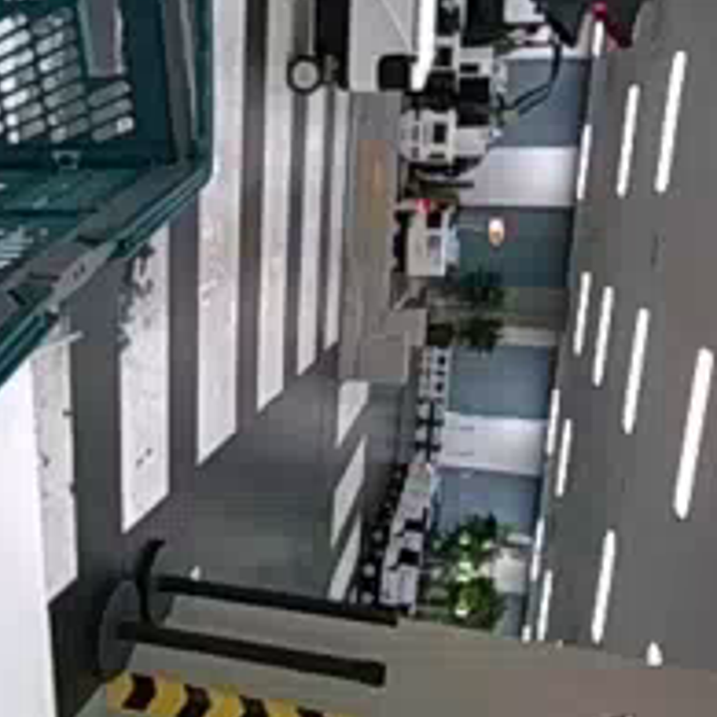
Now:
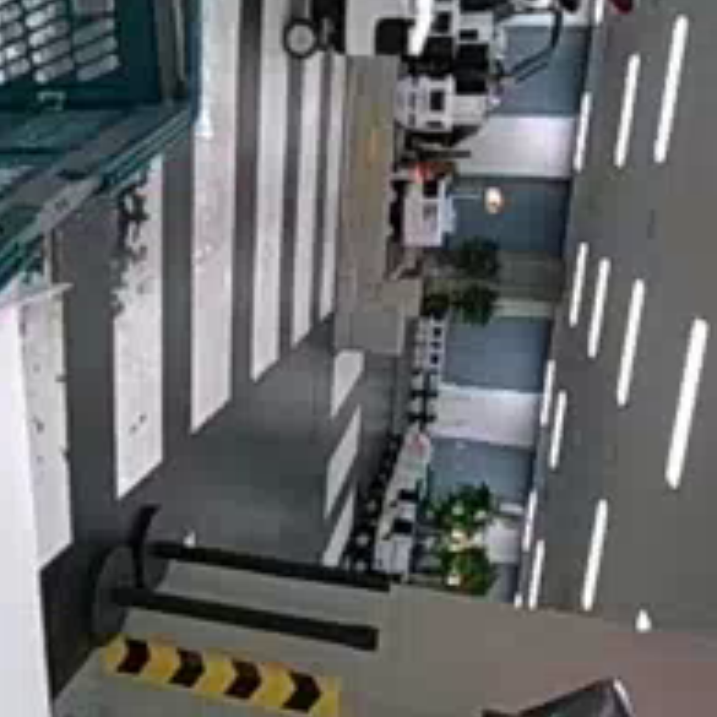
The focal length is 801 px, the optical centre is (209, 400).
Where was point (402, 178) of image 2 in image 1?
[406, 209]
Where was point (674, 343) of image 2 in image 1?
[679, 372]
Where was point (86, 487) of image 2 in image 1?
[92, 521]
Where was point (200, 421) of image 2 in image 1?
[205, 453]
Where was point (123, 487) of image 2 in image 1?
[129, 520]
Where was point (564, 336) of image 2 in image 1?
[569, 364]
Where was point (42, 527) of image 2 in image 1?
[49, 563]
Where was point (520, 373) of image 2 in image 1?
[525, 401]
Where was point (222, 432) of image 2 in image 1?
[226, 464]
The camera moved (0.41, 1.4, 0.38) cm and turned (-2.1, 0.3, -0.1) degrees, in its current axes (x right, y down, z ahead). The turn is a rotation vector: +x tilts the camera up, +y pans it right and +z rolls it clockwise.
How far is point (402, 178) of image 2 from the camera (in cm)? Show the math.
Match in image 1: (406, 209)
Lens distortion: small
Without the rotation = (406, 209) rotated by (2.1, -0.3, 0.1) degrees = (404, 178)
Disparity in x = 404 − 402 = 2 px, too small to triangulate
Depth ≈ 860.8 cm
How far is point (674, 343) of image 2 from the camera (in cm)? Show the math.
Match in image 1: (679, 372)
Lens distortion: small
Without the rotation = (679, 372) rotated by (2.1, -0.3, 0.1) degrees = (674, 344)
Disparity in y = 344 − 343 = 1 px, too small to triangulate
Depth ≈ 635.4 cm
